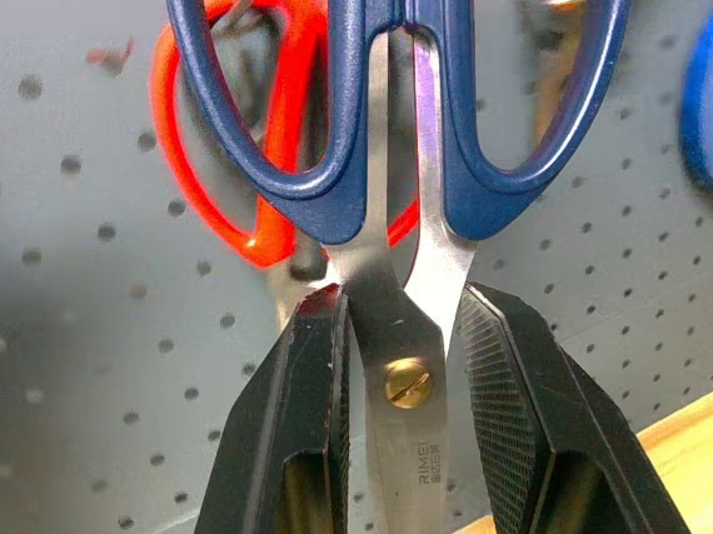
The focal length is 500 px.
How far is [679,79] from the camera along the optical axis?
224mm

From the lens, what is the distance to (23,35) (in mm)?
146

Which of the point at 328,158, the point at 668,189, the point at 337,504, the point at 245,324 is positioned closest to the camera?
the point at 337,504

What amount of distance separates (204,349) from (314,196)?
13.5 cm

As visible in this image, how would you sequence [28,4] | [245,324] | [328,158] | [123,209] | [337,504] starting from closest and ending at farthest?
[337,504], [328,158], [28,4], [123,209], [245,324]

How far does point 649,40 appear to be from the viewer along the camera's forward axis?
0.211m

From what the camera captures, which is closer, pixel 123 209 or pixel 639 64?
pixel 123 209

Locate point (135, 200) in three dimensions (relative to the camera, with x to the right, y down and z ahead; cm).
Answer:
(-7.7, -2.3, 17.2)

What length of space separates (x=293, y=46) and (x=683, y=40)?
0.604 feet

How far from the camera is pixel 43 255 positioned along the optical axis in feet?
0.560

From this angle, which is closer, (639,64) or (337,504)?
(337,504)

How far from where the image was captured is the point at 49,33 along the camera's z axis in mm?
147

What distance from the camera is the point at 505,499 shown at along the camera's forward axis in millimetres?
75

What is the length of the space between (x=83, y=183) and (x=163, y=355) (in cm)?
7.4

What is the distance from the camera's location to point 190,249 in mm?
184

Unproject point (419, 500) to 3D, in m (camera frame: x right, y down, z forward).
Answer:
(0.014, 0.053, 0.112)

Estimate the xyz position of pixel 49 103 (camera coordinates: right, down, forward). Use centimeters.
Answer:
(-9.7, -5.2, 15.4)

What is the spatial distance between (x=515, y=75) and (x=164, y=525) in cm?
25.6

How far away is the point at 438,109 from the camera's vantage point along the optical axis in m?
0.087

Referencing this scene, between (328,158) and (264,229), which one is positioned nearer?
(328,158)

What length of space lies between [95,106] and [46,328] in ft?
0.274

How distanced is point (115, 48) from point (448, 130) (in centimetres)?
12.3

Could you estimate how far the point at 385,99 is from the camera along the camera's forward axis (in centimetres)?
9.0
